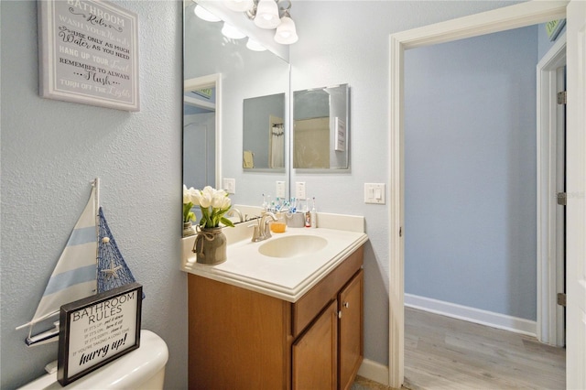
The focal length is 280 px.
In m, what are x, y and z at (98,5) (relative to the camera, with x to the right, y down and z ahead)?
(-0.60, -0.58, 0.87)

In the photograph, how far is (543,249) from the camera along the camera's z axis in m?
2.04

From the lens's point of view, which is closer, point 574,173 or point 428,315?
point 574,173

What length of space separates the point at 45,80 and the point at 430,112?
265 cm

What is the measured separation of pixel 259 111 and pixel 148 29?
80 centimetres

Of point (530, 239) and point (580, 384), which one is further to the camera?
point (530, 239)

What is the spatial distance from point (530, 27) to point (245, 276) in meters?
2.76

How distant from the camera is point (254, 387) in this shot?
40.8 inches

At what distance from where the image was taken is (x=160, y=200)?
43.3 inches

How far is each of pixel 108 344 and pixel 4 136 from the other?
0.61 metres

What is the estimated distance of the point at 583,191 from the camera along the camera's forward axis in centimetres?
111

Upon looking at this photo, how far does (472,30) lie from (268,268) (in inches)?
60.9

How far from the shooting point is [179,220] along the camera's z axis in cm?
117

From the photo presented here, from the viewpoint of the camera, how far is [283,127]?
1984 mm

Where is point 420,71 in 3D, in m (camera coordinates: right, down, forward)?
(1.16, -1.12, 2.57)

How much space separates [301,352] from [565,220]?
213 cm

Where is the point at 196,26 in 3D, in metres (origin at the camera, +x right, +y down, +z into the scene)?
(-0.42, -0.74, 1.24)

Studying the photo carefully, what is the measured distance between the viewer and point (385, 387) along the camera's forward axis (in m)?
1.65

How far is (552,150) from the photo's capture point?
6.46 ft

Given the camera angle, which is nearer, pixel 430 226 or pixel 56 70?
pixel 56 70

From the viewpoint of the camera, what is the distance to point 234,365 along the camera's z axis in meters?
1.08

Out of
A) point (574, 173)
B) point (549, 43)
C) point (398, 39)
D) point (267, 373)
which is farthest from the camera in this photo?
point (549, 43)

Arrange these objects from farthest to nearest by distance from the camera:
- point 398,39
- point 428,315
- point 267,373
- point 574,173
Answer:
point 428,315
point 398,39
point 574,173
point 267,373
